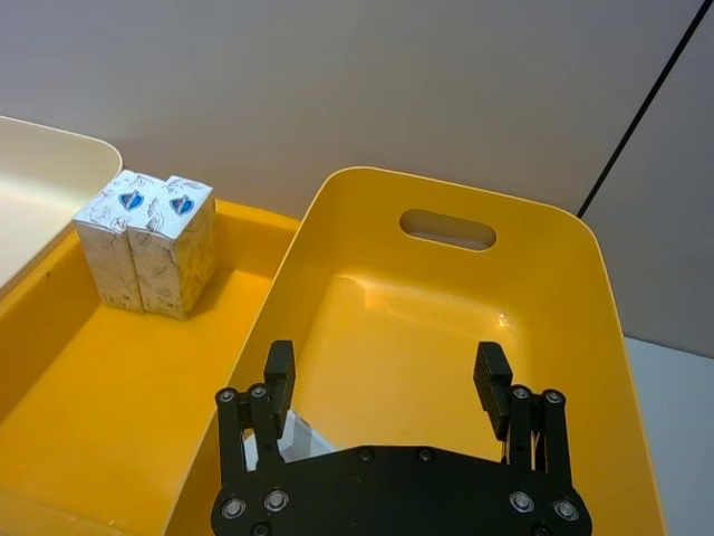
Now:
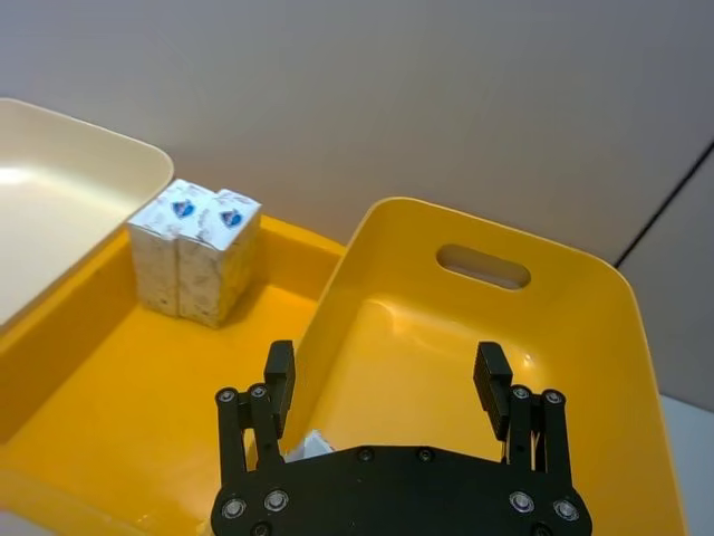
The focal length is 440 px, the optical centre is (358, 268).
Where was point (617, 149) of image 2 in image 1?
[566, 94]
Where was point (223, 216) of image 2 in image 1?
[173, 203]
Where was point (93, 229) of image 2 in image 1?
[47, 232]
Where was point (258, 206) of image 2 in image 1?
[209, 190]
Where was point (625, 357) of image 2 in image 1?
[592, 306]
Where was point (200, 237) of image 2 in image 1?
[150, 227]
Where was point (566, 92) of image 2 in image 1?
[508, 39]
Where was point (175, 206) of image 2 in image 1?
[123, 197]
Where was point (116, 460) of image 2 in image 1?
[90, 462]
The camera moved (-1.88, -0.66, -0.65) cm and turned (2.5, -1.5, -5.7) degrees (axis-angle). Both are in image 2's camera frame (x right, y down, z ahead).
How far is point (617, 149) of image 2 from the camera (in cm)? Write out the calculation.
In image 1: (566, 94)
Lens distortion: small
With the camera's turn undone = (566, 94) rotated by (-2.5, 1.5, 5.7) degrees = (592, 136)
Parallax in x = 592 - 617 = -25 px
Pixels from centre = 592 - 358 = 234 px
Depth = (focal length × move right - pixels from centre × move ahead) / parallax = (440 × (-1.88) - 234 × (-0.65)) / (-25) = (-827.2 - (-152.1)) / (-25) = -675.1 / (-25) = 27.0 cm
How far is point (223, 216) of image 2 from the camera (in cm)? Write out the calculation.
In image 1: (173, 203)
Lens distortion: small
With the camera's turn undone = (173, 203) rotated by (-2.5, 1.5, 5.7) degrees = (194, 206)
Parallax in x = 194 - 223 = -29 px
Pixels from centre = 194 - 358 = -164 px
Depth = (focal length × move right - pixels from centre × move ahead) / parallax = (440 × (-1.88) - (-164) × (-0.65)) / (-29) = (-827.2 - 106.6) / (-29) = -933.8 / (-29) = 32.2 cm
